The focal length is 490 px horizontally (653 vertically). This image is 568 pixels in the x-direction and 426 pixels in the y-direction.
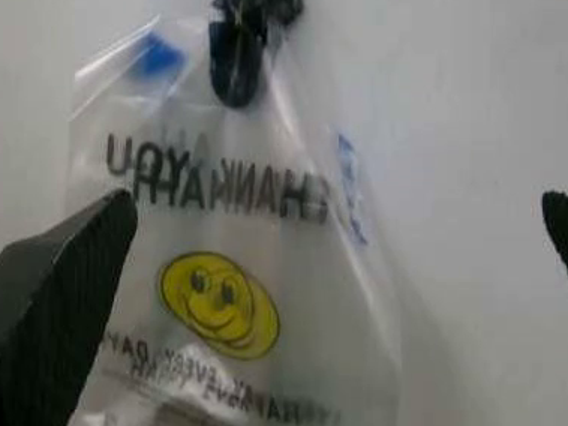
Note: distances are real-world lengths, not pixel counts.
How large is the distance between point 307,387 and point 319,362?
20 millimetres

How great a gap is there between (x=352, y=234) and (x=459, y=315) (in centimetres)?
14.1

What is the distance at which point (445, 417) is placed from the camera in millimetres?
476

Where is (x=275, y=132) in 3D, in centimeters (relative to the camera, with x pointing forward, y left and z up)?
(42.7, 0.8, 5.3)

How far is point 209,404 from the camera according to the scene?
0.448 m

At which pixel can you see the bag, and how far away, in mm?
(233, 327), 447 mm

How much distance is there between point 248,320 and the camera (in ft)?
1.441

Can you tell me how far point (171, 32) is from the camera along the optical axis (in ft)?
1.566

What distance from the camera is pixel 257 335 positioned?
435mm

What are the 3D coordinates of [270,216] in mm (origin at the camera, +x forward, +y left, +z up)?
(425, 12, -2)

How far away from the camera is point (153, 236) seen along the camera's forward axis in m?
0.467

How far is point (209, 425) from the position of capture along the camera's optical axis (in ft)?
1.467

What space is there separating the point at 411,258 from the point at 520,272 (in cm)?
10.1

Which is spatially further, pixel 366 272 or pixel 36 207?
pixel 36 207

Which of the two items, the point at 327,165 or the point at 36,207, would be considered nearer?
the point at 327,165

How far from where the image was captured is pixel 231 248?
45.2cm

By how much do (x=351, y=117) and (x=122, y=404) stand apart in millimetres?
308
